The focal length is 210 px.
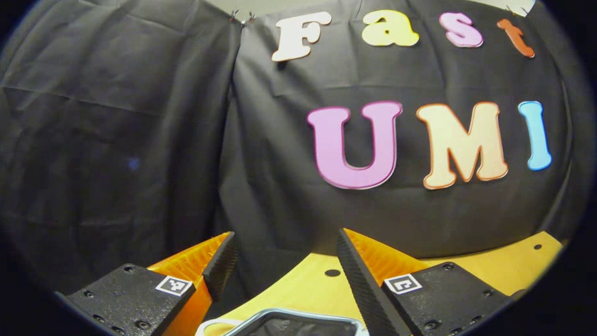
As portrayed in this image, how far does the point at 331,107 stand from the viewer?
0.688 m

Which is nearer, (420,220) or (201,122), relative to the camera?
(420,220)

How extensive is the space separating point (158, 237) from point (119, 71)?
0.675 meters

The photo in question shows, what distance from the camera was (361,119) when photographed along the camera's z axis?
64.3 centimetres

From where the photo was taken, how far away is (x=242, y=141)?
0.862 meters

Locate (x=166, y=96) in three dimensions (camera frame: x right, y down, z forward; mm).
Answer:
(-500, -297, 624)

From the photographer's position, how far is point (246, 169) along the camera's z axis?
2.800ft

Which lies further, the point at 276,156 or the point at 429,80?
the point at 276,156

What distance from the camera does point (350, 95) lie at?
0.657 m

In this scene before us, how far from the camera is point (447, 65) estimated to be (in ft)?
1.643

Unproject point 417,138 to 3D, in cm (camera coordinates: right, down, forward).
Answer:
(37.3, -9.4, 56.5)

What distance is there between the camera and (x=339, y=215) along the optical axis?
2.299 ft

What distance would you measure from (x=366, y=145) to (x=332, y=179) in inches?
6.69

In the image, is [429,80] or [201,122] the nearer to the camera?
[429,80]

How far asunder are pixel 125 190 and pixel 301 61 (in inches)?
33.46

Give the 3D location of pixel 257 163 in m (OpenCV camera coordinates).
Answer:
(-0.168, -0.019, 0.831)

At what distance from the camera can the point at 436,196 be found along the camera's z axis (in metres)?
0.545

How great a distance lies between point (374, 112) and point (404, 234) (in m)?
0.467

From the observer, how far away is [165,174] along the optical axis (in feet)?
2.021

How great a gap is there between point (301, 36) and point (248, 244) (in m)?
1.069

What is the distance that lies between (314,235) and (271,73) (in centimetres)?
77.6
